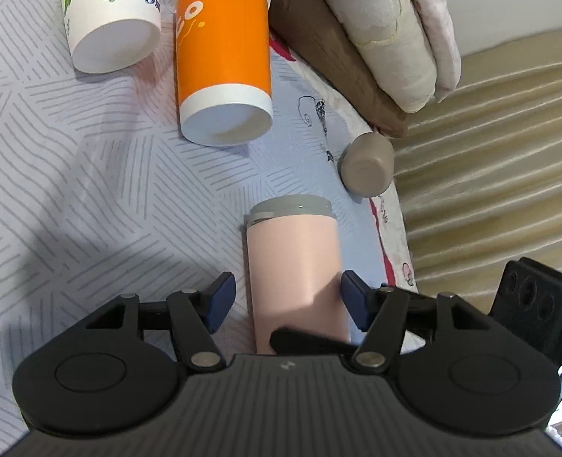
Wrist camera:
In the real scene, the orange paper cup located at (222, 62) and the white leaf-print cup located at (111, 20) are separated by 7.2 cm, point to point.
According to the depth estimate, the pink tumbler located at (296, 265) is 15.5 cm from the camera.
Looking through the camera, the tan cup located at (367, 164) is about 35.7 cm away.
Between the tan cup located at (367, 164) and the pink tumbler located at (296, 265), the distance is 25.1 cm.
